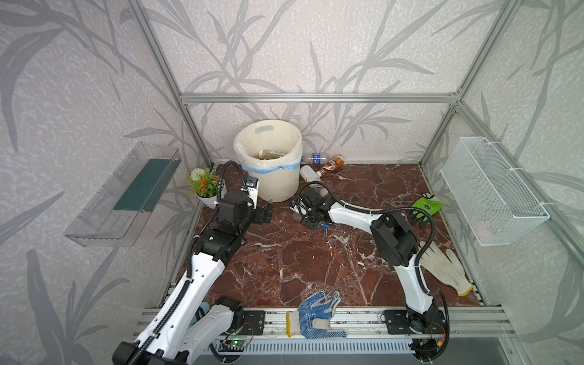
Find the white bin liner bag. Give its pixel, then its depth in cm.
(261, 146), 107.5 cm
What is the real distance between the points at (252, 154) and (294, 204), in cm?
34.1
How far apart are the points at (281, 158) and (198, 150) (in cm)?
56.9
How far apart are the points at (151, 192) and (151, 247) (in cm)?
30.7
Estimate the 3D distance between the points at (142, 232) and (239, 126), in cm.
65.3
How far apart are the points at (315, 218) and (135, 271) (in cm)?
63.1
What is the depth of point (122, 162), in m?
0.691
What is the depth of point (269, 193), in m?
1.010
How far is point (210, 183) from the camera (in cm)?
92.7
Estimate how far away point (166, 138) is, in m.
0.916
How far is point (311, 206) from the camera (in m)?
0.785
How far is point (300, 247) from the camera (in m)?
0.931
